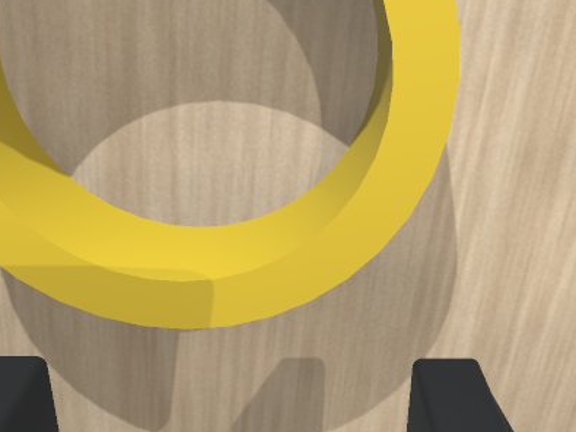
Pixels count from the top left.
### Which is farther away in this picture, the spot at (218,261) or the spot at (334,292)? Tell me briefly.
The spot at (334,292) is deeper.

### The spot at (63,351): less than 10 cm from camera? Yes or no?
No

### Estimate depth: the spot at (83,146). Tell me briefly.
Estimated at 13.7 cm.

